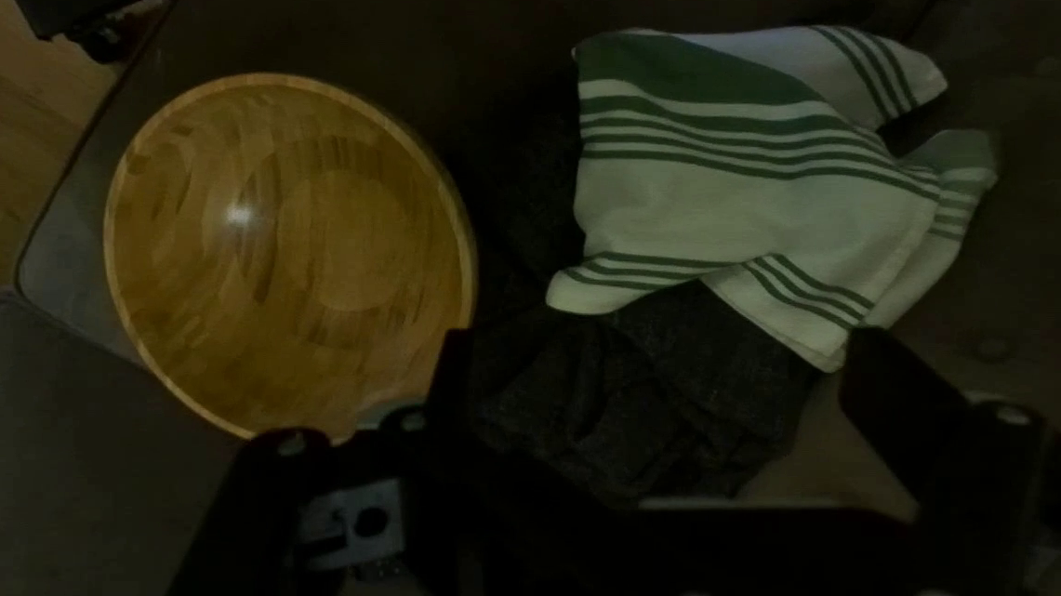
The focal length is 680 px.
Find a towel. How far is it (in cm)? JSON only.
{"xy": [746, 192], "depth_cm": 53.2}
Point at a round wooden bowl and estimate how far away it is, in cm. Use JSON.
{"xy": [292, 253], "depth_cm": 61.8}
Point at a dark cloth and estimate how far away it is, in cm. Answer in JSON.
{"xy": [647, 394], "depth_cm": 55.7}
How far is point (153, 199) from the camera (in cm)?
53.1
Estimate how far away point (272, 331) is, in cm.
60.5
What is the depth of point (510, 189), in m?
0.535
